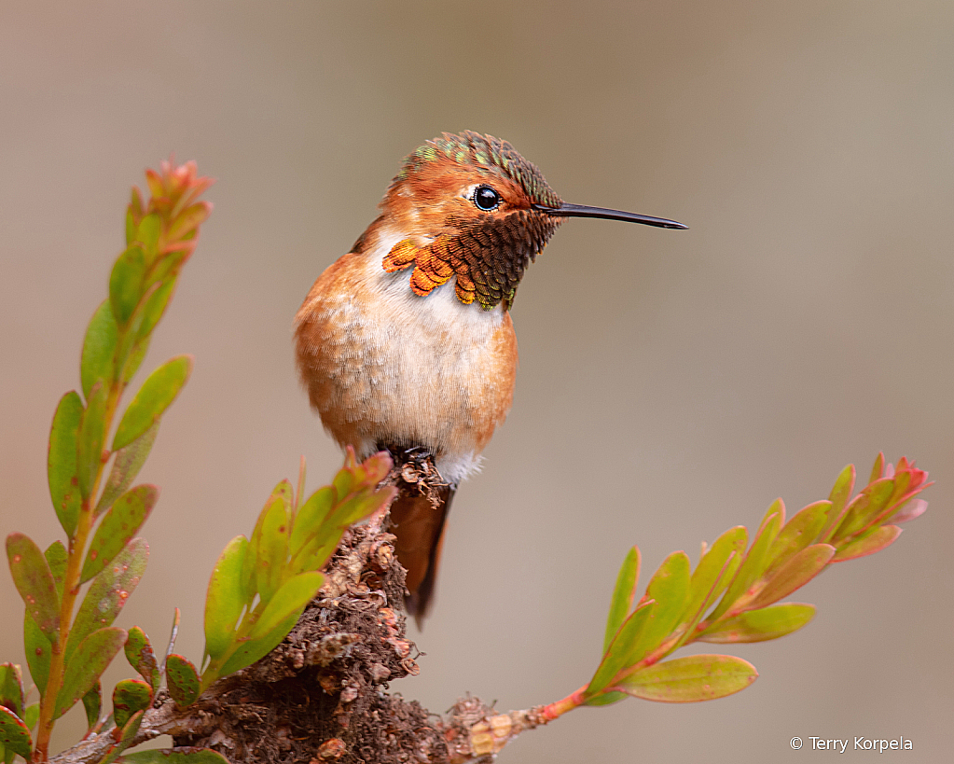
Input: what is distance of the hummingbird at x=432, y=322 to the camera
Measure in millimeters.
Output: 132 mm
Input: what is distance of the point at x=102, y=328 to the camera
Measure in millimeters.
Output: 81 mm
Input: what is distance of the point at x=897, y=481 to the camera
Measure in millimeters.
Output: 99 mm
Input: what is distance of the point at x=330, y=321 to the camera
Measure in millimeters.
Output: 133 mm
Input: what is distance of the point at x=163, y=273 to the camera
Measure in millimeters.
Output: 80 mm
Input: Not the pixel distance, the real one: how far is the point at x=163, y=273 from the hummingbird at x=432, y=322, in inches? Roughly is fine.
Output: 2 in
